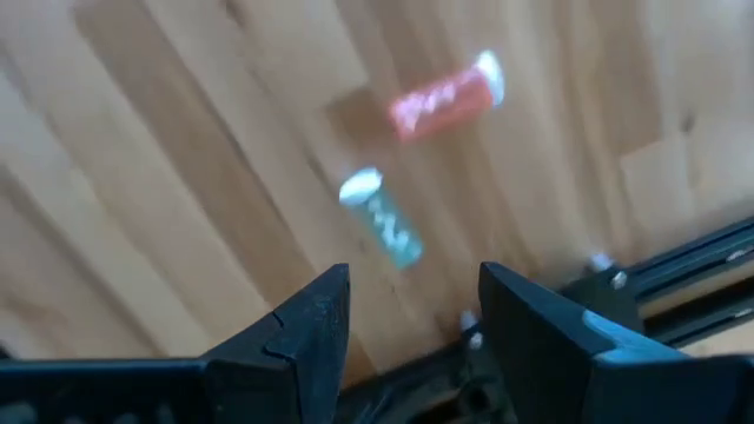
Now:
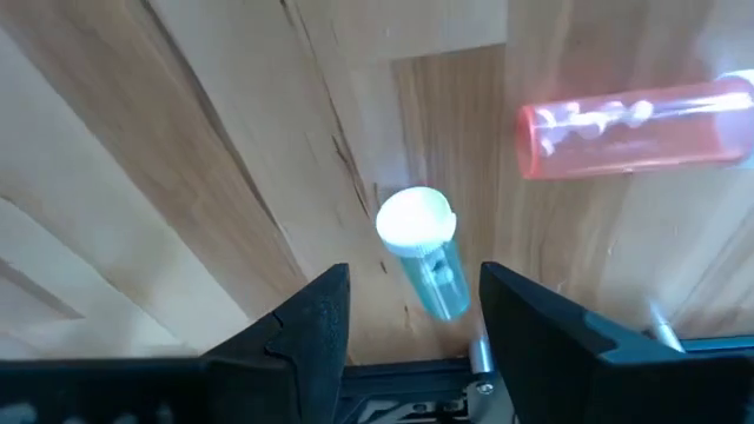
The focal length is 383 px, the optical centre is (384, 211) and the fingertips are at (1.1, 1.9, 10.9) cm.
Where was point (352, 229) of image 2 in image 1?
[331, 215]
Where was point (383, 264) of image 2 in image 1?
[362, 244]
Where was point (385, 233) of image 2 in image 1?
[349, 206]
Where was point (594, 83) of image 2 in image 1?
[417, 74]
